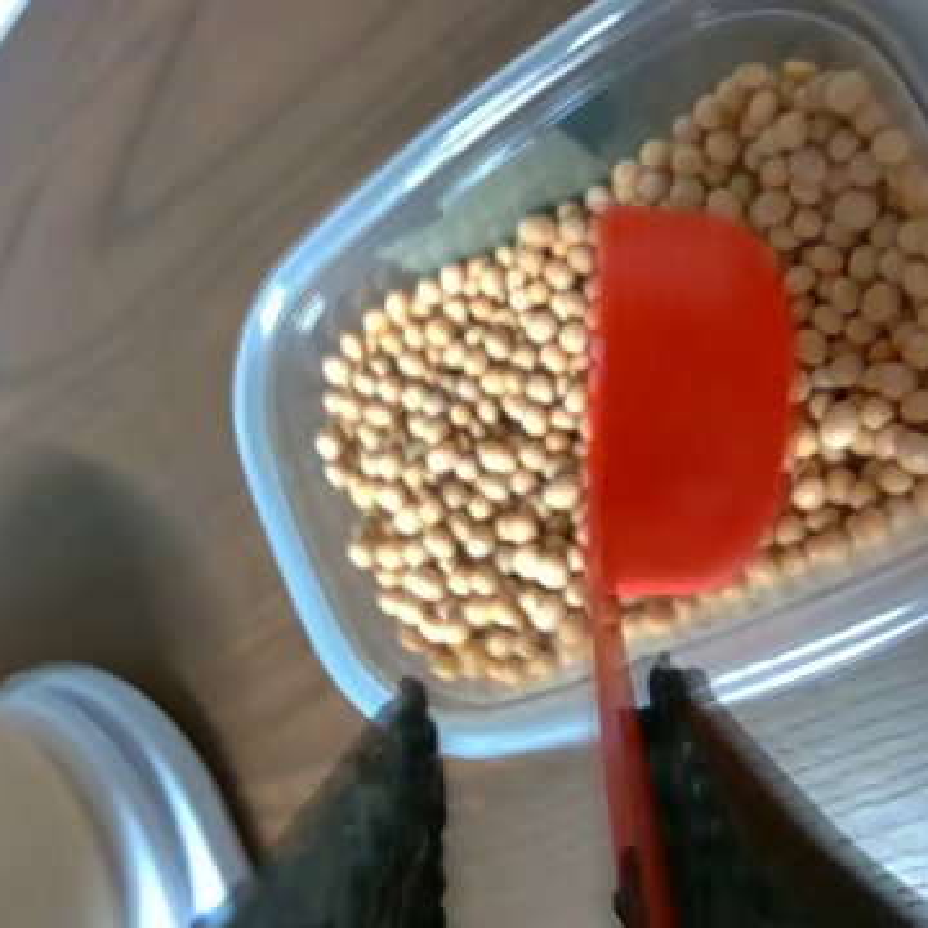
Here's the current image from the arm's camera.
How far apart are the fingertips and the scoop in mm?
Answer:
65 mm.
